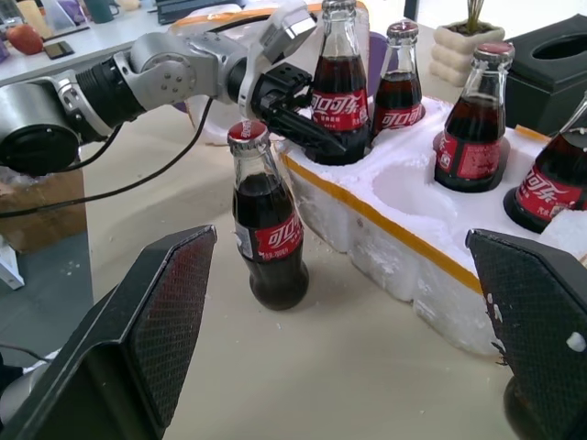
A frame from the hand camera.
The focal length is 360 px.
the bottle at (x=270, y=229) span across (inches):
1.9
